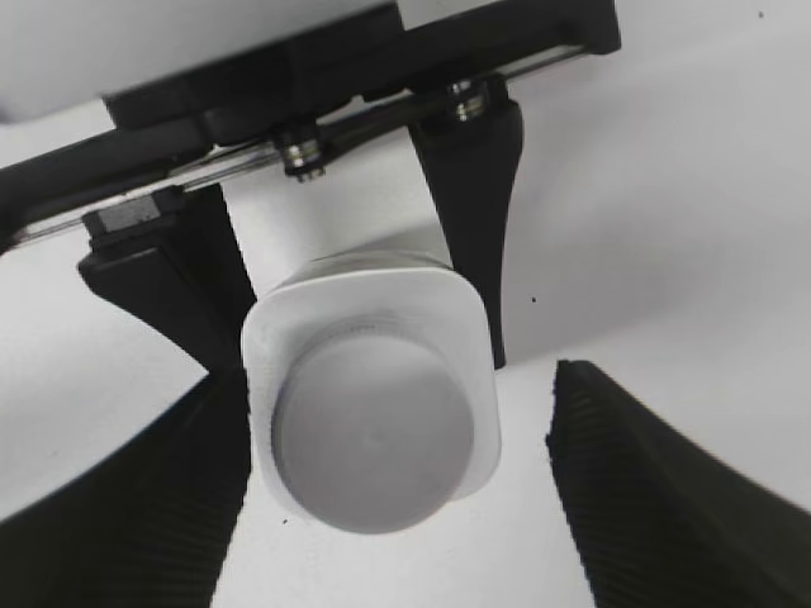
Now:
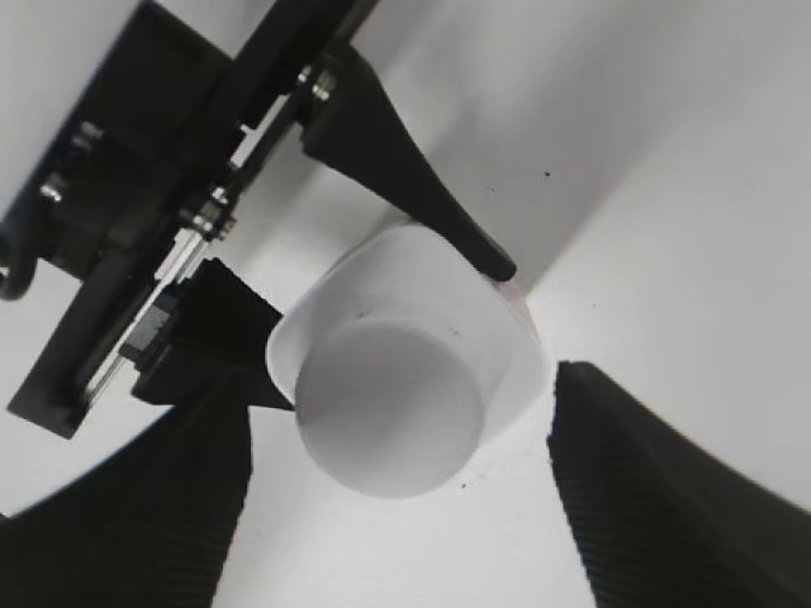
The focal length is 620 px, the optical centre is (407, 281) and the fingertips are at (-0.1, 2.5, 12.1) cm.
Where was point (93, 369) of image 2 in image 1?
[47, 213]
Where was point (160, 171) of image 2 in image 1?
[296, 93]
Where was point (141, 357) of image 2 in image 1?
[101, 236]
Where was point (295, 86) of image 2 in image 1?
[447, 92]
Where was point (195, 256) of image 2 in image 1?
[221, 176]
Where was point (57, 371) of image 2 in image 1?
[16, 193]
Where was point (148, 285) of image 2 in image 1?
[161, 173]
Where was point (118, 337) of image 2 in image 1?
[93, 200]
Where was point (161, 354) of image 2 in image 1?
[140, 251]
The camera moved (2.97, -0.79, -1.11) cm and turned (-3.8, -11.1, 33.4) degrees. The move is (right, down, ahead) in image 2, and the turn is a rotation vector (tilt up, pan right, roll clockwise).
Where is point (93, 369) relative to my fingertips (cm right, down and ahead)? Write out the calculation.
Match in image 1: (47, 213)
Lens distortion: small
Without the rotation = (47, 213) rotated by (3.8, 11.1, -33.4) degrees = (196, 341)
Parallax in x = 196 - 93 = 103 px
Pixels from centre = 196 - 407 = -211 px
Depth = (focal length * move right - pixels from centre * move ahead) / parallax = (620 * 2.97 - (-211) * (-1.11)) / 103 = (1841.4 - 234.21) / 103 = 1607.19 / 103 = 15.6 cm
Right of the camera = (x - centre x) * depth / focal length = (93 - 407) * 15.6 / 620 = -7.9 cm
Down from the camera = (y - centre y) * depth / focal length = (369 - 281) * 15.6 / 620 = 2.2 cm
From the fingertips = (right, down, depth) - fingertips = (-7.9, 2.2, 15.6) - (-0.1, 2.5, 12.1) = (-7.8, -0.3, 3.5) cm
Between the fingers? no
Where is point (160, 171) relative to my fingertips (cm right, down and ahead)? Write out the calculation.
Match in image 1: (296, 93)
Lens distortion: small
Without the rotation = (296, 93) rotated by (3.8, 11.1, -33.4) degrees = (315, 114)
Parallax in x = 315 - 160 = 155 px
Pixels from centre = 315 - 407 = -92 px
Depth = (focal length * move right - pixels from centre * move ahead) / parallax = (620 * 2.97 - (-92) * (-1.11)) / 155 = (1841.4 - 102.12) / 155 = 1739.28 / 155 = 11.2 cm
Right of the camera = (x - centre x) * depth / focal length = (160 - 407) * 11.2 / 620 = -4.5 cm
Down from the camera = (y - centre y) * depth / focal length = (171 - 281) * 11.2 / 620 = -2.0 cm
From the fingertips = (right, down, depth) - fingertips = (-4.5, -2.0, 11.2) - (-0.1, 2.5, 12.1) = (-4.4, -4.5, -0.9) cm
Between the fingers? no
